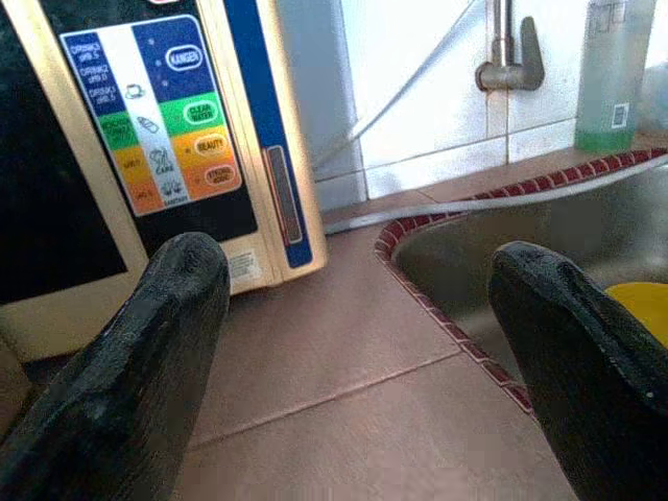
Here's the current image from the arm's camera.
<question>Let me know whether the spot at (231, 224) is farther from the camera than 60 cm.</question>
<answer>no</answer>
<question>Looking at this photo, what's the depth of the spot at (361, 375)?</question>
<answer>24.1 cm</answer>
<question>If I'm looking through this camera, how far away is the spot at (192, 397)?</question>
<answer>7.8 cm</answer>
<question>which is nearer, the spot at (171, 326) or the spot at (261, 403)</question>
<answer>the spot at (171, 326)</answer>
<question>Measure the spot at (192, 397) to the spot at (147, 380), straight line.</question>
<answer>1.9 cm</answer>
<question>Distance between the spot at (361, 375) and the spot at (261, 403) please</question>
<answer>5.8 cm</answer>
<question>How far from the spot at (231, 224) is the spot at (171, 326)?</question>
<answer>21.0 cm</answer>
